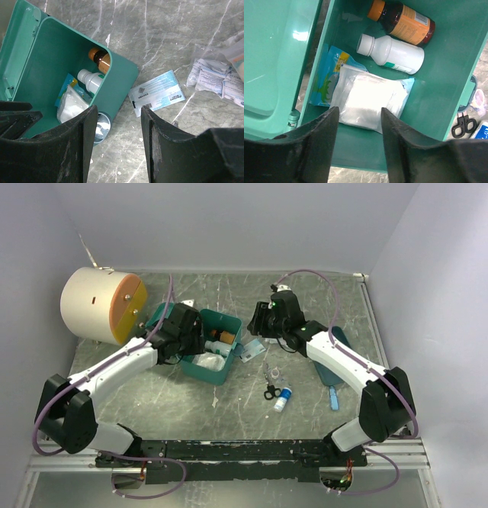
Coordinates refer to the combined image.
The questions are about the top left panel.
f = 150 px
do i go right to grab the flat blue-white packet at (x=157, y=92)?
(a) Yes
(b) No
a
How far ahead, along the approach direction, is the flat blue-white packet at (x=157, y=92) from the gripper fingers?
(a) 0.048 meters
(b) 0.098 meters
b
